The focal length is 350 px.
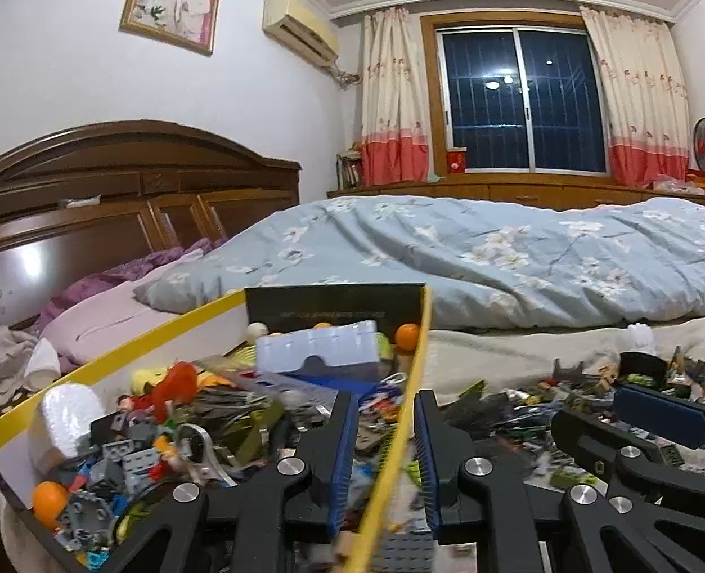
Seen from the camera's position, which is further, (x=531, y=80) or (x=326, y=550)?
(x=531, y=80)

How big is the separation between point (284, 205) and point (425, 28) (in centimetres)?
205.1

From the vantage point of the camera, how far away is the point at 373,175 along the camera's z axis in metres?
2.52

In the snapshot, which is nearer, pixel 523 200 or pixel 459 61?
pixel 523 200

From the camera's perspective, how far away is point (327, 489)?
0.234 ft

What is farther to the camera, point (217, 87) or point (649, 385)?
point (217, 87)

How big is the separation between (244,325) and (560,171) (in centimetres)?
274.6

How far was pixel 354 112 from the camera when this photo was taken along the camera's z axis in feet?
8.86

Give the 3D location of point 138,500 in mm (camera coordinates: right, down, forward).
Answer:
(-112, 103, 125)

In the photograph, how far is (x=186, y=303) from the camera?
2.265ft

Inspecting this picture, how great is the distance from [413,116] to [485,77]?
81.4 cm

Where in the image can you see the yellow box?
[388,474]

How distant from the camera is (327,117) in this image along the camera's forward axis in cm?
250.7

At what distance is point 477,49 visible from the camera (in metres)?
2.34

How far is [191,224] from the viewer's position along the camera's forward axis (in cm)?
118.7

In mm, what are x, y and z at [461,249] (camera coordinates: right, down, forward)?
(223, -78, 688)

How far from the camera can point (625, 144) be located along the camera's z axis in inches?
72.68

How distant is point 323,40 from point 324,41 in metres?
0.03
